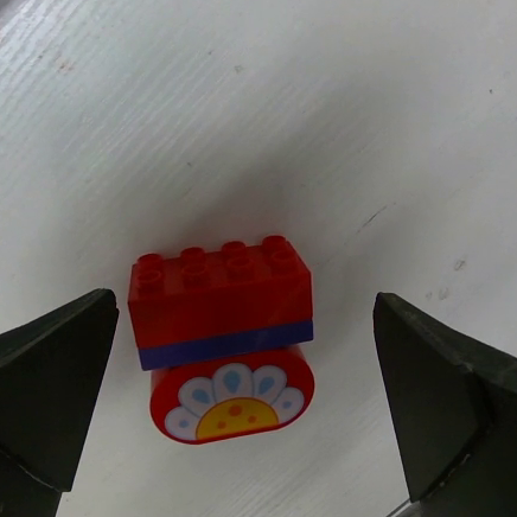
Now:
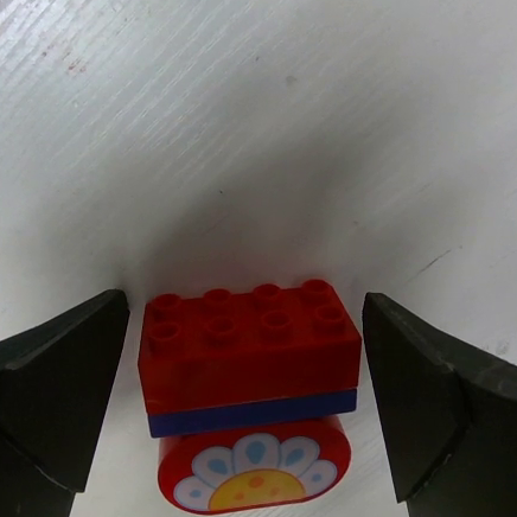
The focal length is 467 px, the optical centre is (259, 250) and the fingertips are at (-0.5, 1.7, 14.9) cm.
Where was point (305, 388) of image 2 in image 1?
[268, 320]
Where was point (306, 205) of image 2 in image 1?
[261, 173]
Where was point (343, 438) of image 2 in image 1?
[305, 366]
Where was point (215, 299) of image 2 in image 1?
[190, 254]
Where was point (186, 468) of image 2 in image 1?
[174, 399]
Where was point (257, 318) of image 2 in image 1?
[224, 263]
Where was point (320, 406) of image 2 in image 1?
[283, 336]
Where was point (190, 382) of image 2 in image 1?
[172, 317]
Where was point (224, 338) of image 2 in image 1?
[197, 278]
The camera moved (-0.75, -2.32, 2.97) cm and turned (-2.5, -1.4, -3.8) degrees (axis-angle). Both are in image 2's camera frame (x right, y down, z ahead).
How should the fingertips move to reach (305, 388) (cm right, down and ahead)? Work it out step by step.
In image 1: (268, 320)
Lens distortion: small
Without the rotation = (268, 320) rotated by (2.5, 1.4, 3.8) degrees = (275, 300)
Disparity in y = 300 - 388 = -88 px
Pixels from centre = 300 - 250 = 50 px
Depth = (focal length · move down - pixels from centre · move ahead) / disparity = (467 · (-2.32) - 50 · 2.97) / (-88) = (-1083.44 - 148.5) / (-88) = -1231.94 / (-88) = 14.0 cm
Right of the camera = (x - centre x) · depth / focal length = (305 - 259) · 14.0 / 467 = 1.4 cm
Down from the camera = (y - centre y) · depth / focal length = (388 - 250) · 14.0 / 467 = 4.1 cm
From the fingertips = (right, down, depth) - fingertips = (1.4, 4.1, 14.0) - (-0.5, 1.7, 14.9) = (1.9, 2.4, -0.9) cm
Between the fingers? maybe
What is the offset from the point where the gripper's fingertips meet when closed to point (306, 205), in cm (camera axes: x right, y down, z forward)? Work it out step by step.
In image 1: (261, 173)
Lens distortion: small
Without the rotation = (261, 173) rotated by (2.5, 1.4, 3.8) degrees = (278, 153)
Disparity in y = 153 - 205 = -52 px
Pixels from centre = 153 - 250 = -97 px
Depth = (focal length · move down - pixels from centre · move ahead) / disparity = (467 · (-2.32) - (-97) · 2.97) / (-52) = (-1083.44 - (-288.09)) / (-52) = -795.35 / (-52) = 15.3 cm
Right of the camera = (x - centre x) · depth / focal length = (306 - 259) · 15.3 / 467 = 1.5 cm
Down from the camera = (y - centre y) · depth / focal length = (205 - 250) · 15.3 / 467 = -1.5 cm
From the fingertips = (right, down, depth) - fingertips = (1.5, -1.5, 15.3) - (-0.5, 1.7, 14.9) = (2.0, -3.2, 0.4) cm
Between the fingers? no
